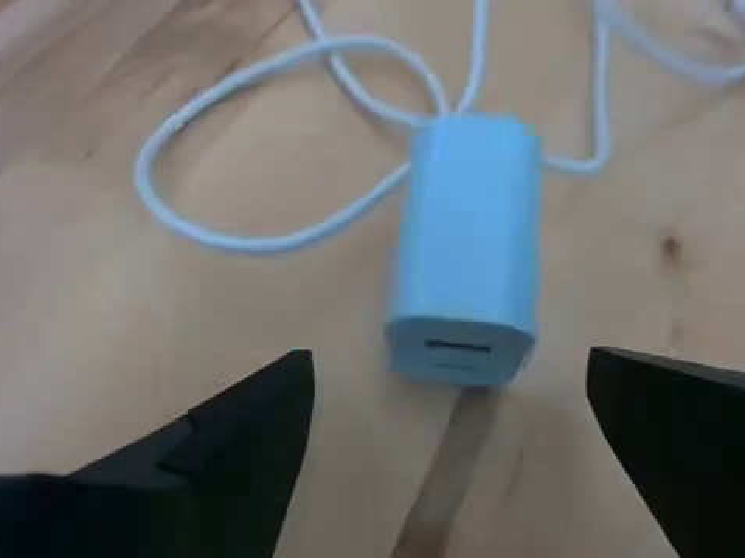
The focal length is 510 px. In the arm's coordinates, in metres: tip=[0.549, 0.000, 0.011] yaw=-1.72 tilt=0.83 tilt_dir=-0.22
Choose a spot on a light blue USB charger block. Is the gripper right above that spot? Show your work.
Light blue USB charger block: at (464, 254)
Where the gripper would land: (451, 366)
Gap right in the picture ~ 0.000 m
Gap up in the picture ~ 0.015 m
Picture right, in the arm's axes = (cos(yaw), sin(yaw)) = (cos(-1.72), sin(-1.72)) = (-0.149, -0.989)
Picture up, in the arm's axes = (-sin(yaw), cos(yaw)) = (0.989, -0.149)
Move = gap right * picture right + gap up * picture up = 0.000 * (-0.149, -0.989) + 0.015 * (0.989, -0.149) = (0.015, -0.002) m
New position = tip + move = (0.549, 0.000) + (0.015, -0.002) = (0.564, -0.002) m
Length of the move = sqrt(0.015**2 + (-0.002)**2) = 0.015 m
Lined up (within 0.02 m)? 0.015 < 0.02, so yes
